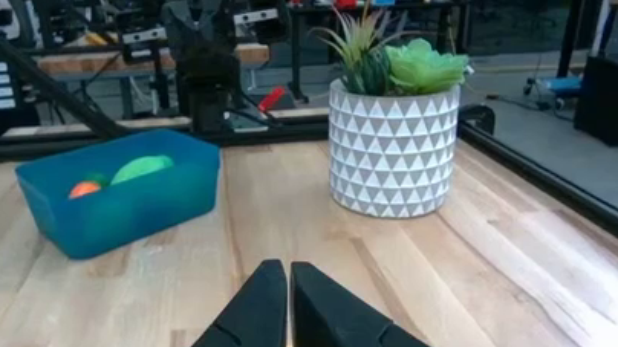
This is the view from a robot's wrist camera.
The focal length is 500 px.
> What's the z-distance of the spot at (208,26) from the camera (mm)? No need to be exact. Number only.
524
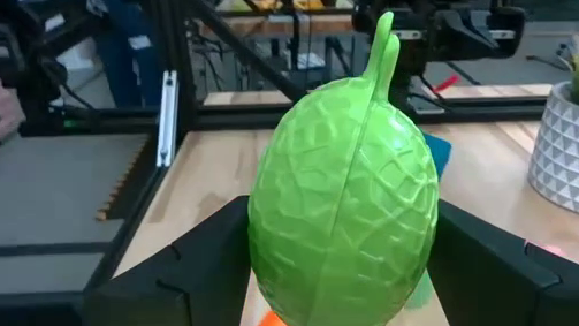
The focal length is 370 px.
> What's the z-distance of the spot at (38,171) from the camera (mm)? No need to be exact. Number only.
2142
